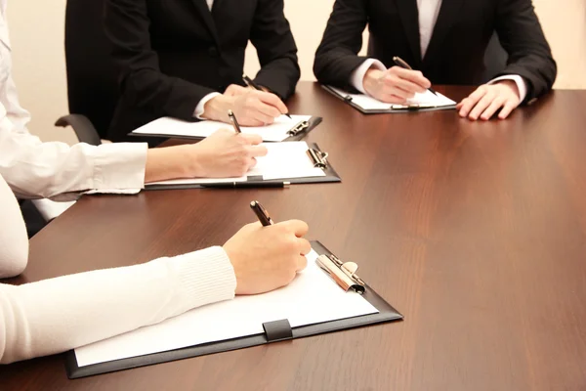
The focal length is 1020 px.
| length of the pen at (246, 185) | 0.119 meters |
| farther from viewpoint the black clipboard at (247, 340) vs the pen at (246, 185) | the pen |
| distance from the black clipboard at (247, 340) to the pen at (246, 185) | 0.414 meters |
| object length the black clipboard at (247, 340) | 0.322 meters |
